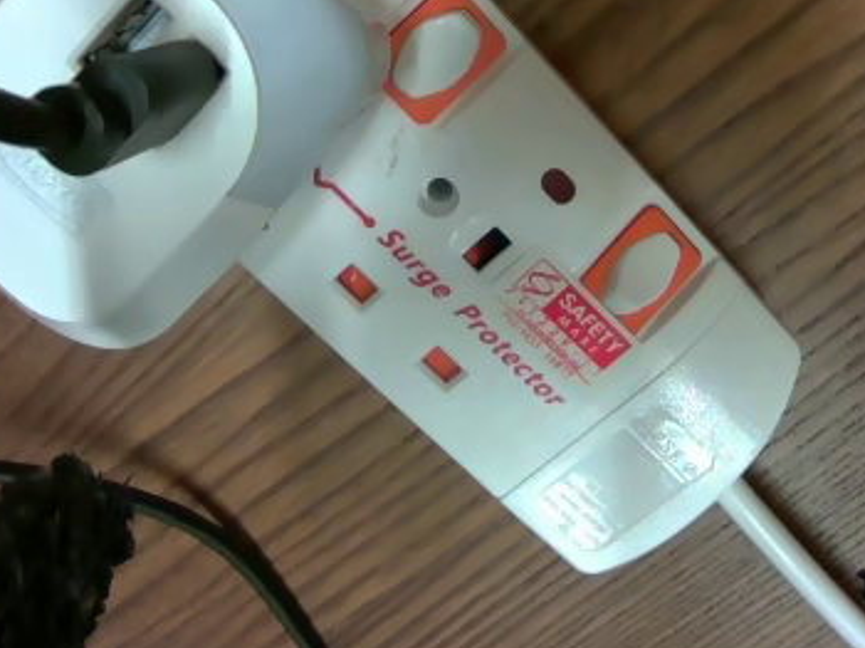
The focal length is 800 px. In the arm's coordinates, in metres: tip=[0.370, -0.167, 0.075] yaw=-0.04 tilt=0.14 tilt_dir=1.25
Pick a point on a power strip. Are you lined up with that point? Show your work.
Power strip: at (483, 253)
Spot straight below the gripper: (501, 314)
Error right in the image ≈ -0.003 m
Error up in the image ≈ 0.012 m
Image right, in the arm's axes = (cos(yaw), sin(yaw)) = (cos(-0.04), sin(-0.04)) = (0.999, -0.040)
Image up, in the arm's axes = (-sin(yaw), cos(yaw)) = (0.040, 0.999)
Move = error right · image right + error up · image up = -0.003 · (0.999, -0.040) + 0.012 · (0.040, 0.999) = (-0.003, 0.012) m
New position = tip + move = (0.370, -0.167) + (-0.003, 0.012) = (0.367, -0.155) m
Distance to move = √((-0.003)² + 0.012²) = 0.012 m
Lined up (within 0.02 m)? 0.012 < 0.02, so yes
